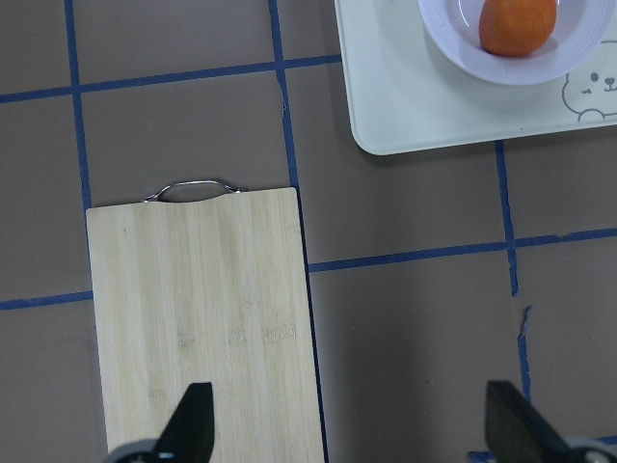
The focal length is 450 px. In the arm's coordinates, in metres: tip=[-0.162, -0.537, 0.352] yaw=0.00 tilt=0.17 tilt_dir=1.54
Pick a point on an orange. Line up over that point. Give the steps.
Orange: pixel (515, 26)
Where the gripper would land: (323, 301)
Error right in the image: about 0.200 m
Error up in the image: about 0.279 m
Image right, in the arm's axes = (cos(yaw), sin(yaw)) = (cos(0.00), sin(0.00)) = (1.000, 0.000)
Image up, in the arm's axes = (-sin(yaw), cos(yaw)) = (0.000, 1.000)
Move = error right * image right + error up * image up = 0.200 * (1.000, 0.000) + 0.279 * (0.000, 1.000) = (0.200, 0.279) m
New position = tip + move = (-0.162, -0.537) + (0.200, 0.279) = (0.038, -0.258) m
Length of the move = sqrt(0.200^2 + 0.279^2) = 0.343 m
Lined up already (within 0.02 m)? 0.343 >= 0.02, so no
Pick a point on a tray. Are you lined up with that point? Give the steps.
Tray: pixel (412, 101)
Where the gripper would land: (323, 301)
Error right in the image: about 0.107 m
Error up in the image: about 0.227 m
Image right, in the arm's axes = (cos(yaw), sin(yaw)) = (cos(0.00), sin(0.00)) = (1.000, 0.000)
Image up, in the arm's axes = (-sin(yaw), cos(yaw)) = (0.000, 1.000)
Move = error right * image right + error up * image up = 0.107 * (1.000, 0.000) + 0.227 * (0.000, 1.000) = (0.107, 0.227) m
New position = tip + move = (-0.162, -0.537) + (0.107, 0.227) = (-0.055, -0.310) m
Length of the move = sqrt(0.107^2 + 0.227^2) = 0.251 m
Lined up (within 0.02 m)? 0.251 >= 0.02, so no
